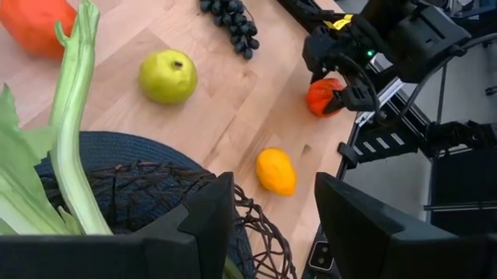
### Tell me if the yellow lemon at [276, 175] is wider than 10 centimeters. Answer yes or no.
no

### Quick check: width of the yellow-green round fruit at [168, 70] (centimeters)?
7.2

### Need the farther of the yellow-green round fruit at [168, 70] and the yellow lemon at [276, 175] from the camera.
yellow lemon

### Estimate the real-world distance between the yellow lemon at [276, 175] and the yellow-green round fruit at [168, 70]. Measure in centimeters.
20.4

